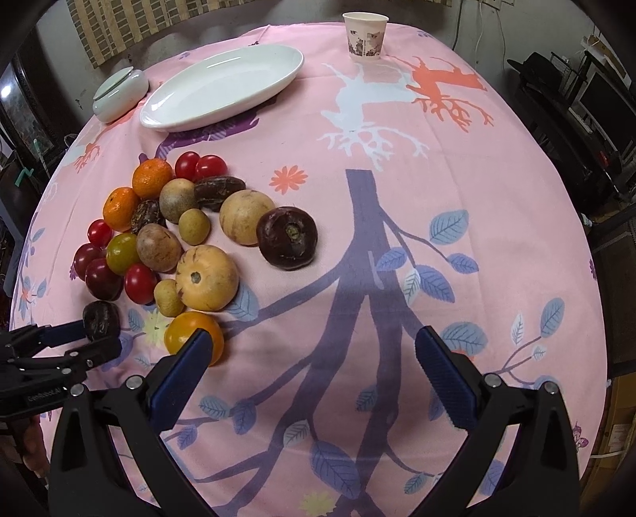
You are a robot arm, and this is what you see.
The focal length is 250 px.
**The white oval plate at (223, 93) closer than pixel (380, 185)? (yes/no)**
no

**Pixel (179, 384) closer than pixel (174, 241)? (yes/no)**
yes

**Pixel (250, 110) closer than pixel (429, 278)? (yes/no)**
no

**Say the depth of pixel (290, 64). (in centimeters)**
27.6 cm

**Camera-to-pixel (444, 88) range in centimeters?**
24.3 cm

